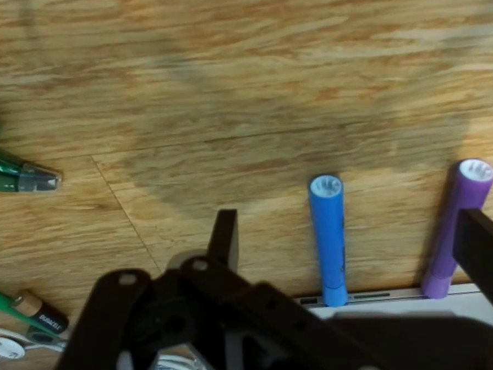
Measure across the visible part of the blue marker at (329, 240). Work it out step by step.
Actual span ≈ 1.7 cm
Endpoints: (315, 241), (343, 240)
Apparent span = sqrt((343 - 315)^2 + (241 - 240)^2) = 28 px
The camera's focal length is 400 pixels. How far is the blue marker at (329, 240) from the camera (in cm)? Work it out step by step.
Depth = focal length * actual span / apparent span = 400 * 1.7 / 28 = 24.3 cm
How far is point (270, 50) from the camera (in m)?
0.171
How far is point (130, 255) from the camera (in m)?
0.273
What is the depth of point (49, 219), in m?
0.248
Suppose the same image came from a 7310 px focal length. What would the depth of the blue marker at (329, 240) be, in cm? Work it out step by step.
Depth = focal length * actual span / apparent span = 7310 * 1.7 / 28 = 443.8 cm
